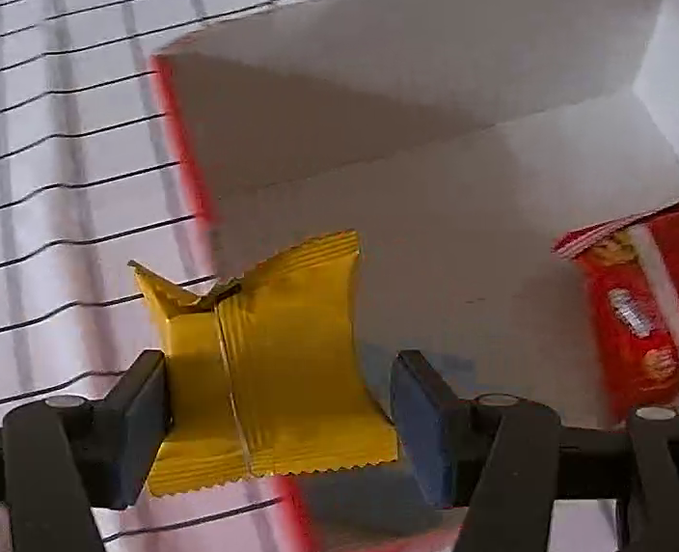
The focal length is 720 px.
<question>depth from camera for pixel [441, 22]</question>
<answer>Depth: 32.5 centimeters.</answer>
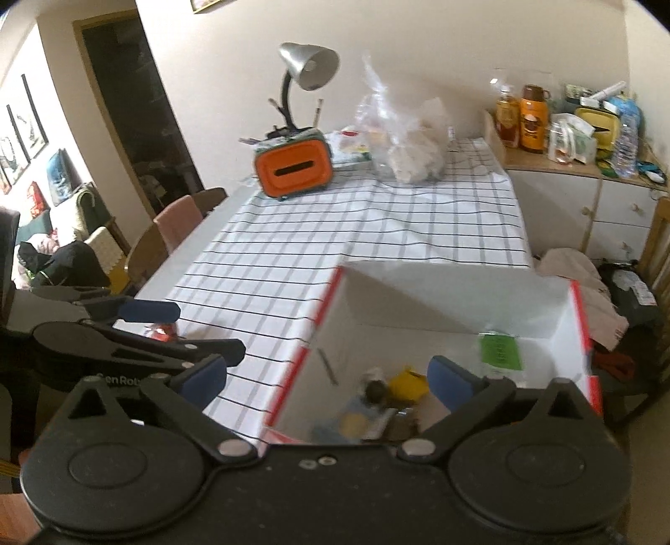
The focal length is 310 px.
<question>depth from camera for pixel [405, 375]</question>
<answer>Depth: 33.5 centimeters.</answer>
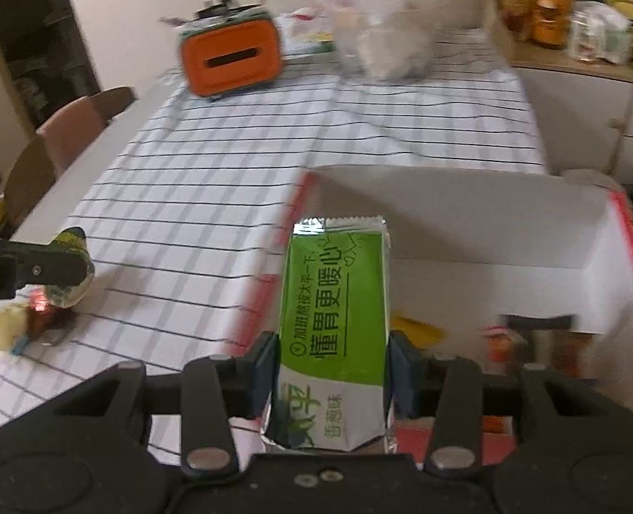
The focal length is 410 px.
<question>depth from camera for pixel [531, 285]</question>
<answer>Depth: 36.4 centimeters.</answer>
